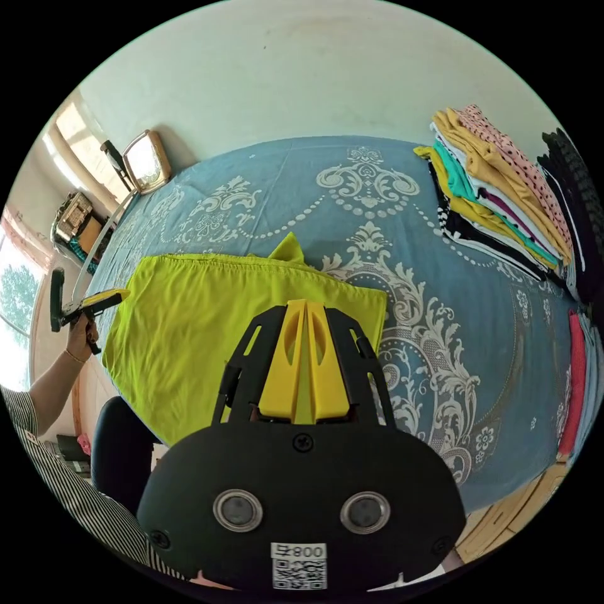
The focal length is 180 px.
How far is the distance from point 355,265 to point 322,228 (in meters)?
0.134

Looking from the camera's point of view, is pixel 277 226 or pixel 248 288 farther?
pixel 277 226

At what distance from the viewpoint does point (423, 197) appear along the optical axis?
1.257 feet

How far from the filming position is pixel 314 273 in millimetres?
313

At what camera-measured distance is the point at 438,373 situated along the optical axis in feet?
0.791

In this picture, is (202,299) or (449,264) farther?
(202,299)

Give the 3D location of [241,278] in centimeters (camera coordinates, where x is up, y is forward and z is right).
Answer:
(6.2, 36.6, -13.5)

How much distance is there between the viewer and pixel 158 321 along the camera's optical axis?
0.392m

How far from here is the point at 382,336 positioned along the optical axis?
0.287 m

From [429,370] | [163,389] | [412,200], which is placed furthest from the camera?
[412,200]

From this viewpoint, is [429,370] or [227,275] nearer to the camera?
[429,370]

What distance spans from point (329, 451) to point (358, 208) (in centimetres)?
48.6

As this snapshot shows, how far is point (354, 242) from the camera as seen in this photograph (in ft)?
1.199

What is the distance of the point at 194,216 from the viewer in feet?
1.861

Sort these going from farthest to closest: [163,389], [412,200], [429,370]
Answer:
[412,200], [163,389], [429,370]

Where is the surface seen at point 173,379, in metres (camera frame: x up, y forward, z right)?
(-0.164, 0.319, -0.298)

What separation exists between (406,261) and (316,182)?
37.4 centimetres

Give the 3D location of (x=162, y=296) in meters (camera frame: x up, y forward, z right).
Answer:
(0.033, 0.424, -0.419)

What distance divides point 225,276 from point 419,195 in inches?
22.83

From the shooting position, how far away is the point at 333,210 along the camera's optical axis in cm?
41.5

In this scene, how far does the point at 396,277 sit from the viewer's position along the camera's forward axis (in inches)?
12.44

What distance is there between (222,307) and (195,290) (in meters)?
0.121

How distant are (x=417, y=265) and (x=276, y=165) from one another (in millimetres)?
638
